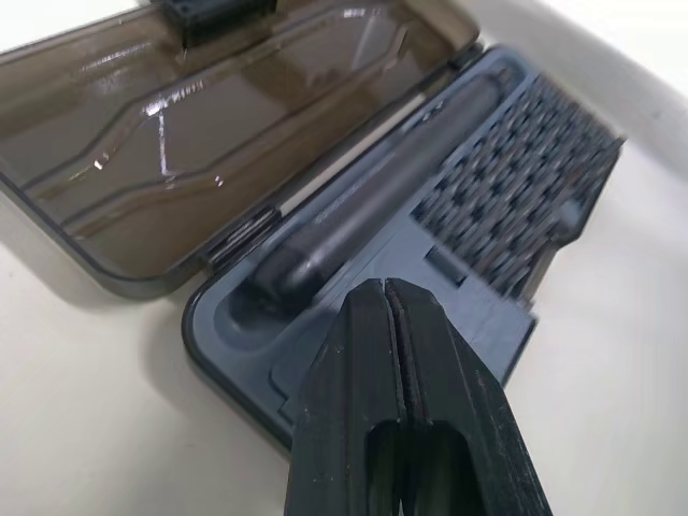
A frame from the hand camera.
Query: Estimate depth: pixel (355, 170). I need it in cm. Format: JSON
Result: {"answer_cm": 13.1}
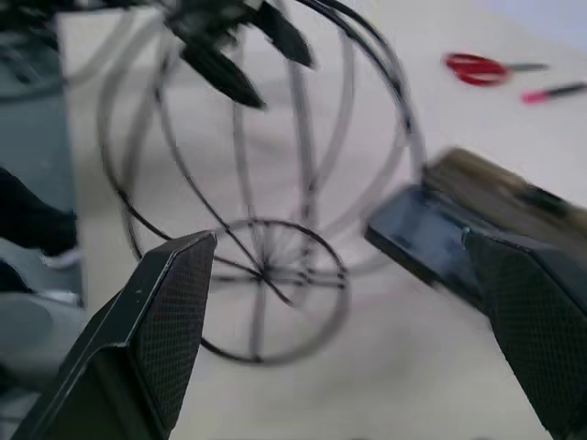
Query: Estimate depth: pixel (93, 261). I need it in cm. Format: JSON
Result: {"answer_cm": 27.9}
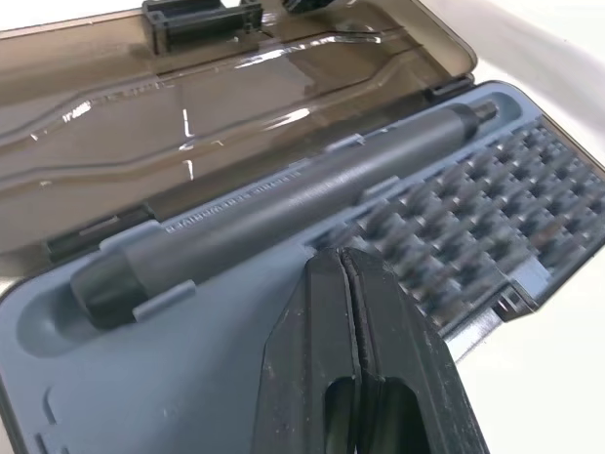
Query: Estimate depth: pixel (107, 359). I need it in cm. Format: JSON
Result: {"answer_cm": 9.4}
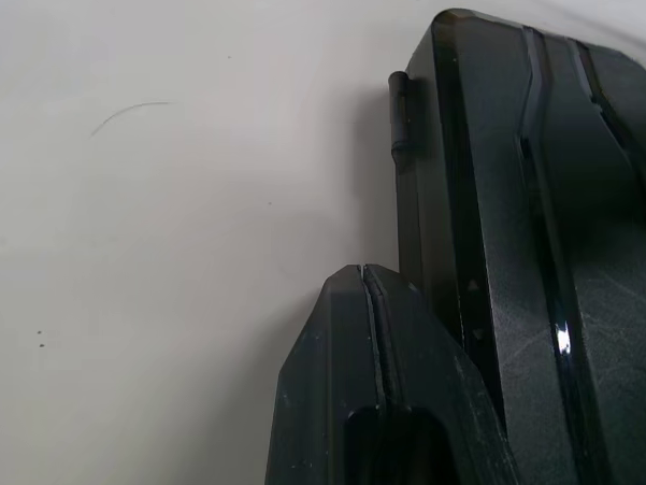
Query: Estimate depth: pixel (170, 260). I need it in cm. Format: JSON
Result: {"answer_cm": 9.8}
